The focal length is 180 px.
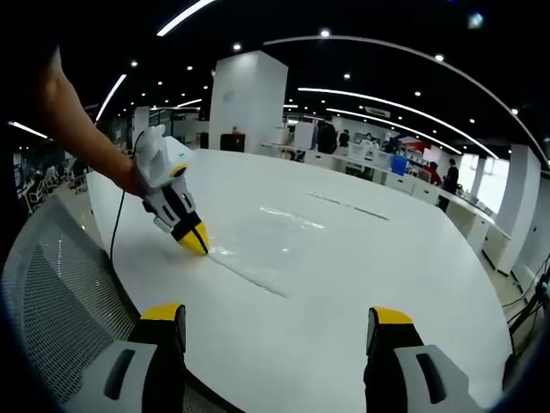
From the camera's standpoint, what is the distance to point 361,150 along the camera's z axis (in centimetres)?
205.9

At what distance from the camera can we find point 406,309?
20.3 centimetres

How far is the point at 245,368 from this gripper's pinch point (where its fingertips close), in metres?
0.10

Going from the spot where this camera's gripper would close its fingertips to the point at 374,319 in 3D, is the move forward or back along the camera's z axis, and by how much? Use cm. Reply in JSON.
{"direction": "back", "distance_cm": 4.2}

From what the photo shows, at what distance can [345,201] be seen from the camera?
0.60 meters

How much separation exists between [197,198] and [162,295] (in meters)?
0.35

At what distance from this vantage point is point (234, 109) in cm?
242.9

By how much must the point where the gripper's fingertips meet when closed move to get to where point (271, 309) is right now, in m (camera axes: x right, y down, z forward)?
(-0.017, 0.053, 0.079)

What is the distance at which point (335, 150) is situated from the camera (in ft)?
7.65

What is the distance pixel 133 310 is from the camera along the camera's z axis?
0.16m

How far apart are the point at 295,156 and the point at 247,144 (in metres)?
0.77

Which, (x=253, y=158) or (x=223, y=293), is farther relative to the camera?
(x=253, y=158)

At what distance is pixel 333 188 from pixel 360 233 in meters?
0.39

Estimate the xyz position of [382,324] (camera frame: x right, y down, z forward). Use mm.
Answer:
(60, 58, 77)

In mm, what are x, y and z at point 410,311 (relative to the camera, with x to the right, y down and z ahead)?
(208, 138, 199)

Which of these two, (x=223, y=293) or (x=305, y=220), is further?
(x=305, y=220)

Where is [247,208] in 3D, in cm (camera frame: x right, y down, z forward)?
(-7.1, -3.3, 46.2)

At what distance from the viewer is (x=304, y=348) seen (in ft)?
0.53

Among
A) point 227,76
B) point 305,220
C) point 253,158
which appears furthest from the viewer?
point 227,76

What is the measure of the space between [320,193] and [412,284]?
465 mm

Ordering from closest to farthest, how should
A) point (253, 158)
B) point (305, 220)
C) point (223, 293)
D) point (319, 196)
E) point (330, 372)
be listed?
point (330, 372) → point (223, 293) → point (305, 220) → point (319, 196) → point (253, 158)

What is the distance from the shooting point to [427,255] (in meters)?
0.34

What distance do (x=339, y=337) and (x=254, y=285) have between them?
0.13 meters

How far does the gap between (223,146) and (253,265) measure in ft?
9.12

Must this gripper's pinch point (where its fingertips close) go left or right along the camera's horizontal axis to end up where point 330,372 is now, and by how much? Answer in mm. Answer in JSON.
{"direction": "right", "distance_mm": 45}

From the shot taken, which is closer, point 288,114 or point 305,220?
point 305,220

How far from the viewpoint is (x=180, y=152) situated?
206 mm
